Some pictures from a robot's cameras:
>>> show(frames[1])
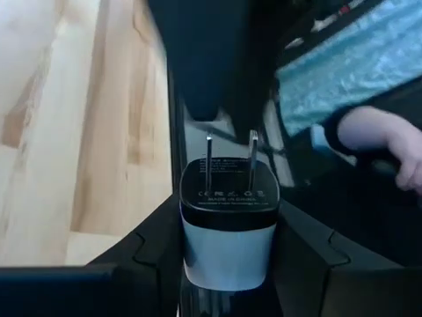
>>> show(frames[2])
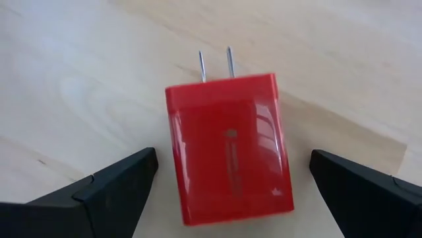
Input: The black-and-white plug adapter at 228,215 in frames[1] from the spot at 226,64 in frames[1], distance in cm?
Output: Somewhere around 4.2 cm.
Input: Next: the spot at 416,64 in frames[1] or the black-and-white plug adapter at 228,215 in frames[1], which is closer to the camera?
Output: Closer: the black-and-white plug adapter at 228,215 in frames[1]
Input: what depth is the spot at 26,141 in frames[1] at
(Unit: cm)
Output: I'd estimate 20.7 cm.
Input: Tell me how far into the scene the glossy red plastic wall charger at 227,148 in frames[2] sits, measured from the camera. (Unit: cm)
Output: 7.5 cm or so.
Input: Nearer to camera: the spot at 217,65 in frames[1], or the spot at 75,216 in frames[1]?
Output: That would be the spot at 217,65 in frames[1].
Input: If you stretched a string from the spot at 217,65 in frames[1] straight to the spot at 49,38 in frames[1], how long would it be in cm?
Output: About 25.3 cm apart.
